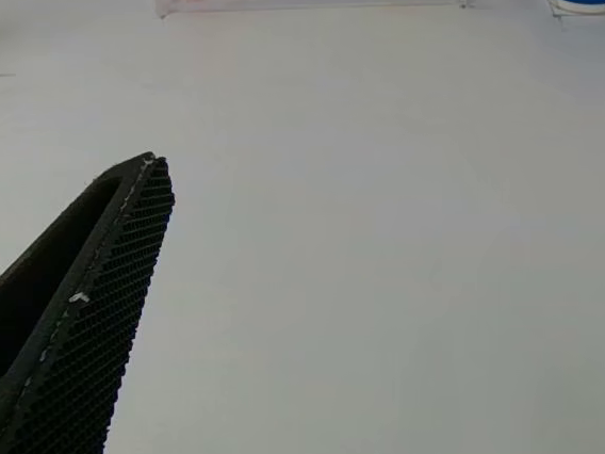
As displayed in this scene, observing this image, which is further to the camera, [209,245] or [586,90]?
[586,90]

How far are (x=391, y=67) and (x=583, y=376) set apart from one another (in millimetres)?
253

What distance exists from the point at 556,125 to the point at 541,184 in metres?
0.057

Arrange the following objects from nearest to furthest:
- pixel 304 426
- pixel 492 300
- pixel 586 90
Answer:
pixel 304 426
pixel 492 300
pixel 586 90

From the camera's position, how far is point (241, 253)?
0.322 m

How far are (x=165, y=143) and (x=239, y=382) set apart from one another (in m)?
0.177

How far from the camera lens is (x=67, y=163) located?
392 millimetres

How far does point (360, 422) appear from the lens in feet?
0.810

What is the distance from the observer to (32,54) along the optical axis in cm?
50.6

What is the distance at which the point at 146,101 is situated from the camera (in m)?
0.436

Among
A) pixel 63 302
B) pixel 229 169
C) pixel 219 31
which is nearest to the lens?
pixel 63 302

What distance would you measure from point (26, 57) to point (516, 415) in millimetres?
419

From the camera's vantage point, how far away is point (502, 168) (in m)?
0.348

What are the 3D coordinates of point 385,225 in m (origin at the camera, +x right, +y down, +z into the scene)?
(0.040, -0.001, 0.325)

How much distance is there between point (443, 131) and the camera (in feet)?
1.244

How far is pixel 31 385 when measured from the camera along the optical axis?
8.0 cm

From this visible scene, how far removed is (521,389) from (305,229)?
127 millimetres

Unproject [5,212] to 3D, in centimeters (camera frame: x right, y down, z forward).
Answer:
(-14.7, -0.8, 36.5)

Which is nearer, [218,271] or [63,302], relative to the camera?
[63,302]

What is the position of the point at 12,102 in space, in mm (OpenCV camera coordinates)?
(-180, -78, 453)

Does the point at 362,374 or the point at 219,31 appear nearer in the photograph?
the point at 362,374

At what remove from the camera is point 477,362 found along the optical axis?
26.0 centimetres

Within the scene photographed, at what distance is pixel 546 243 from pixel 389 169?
0.303ft
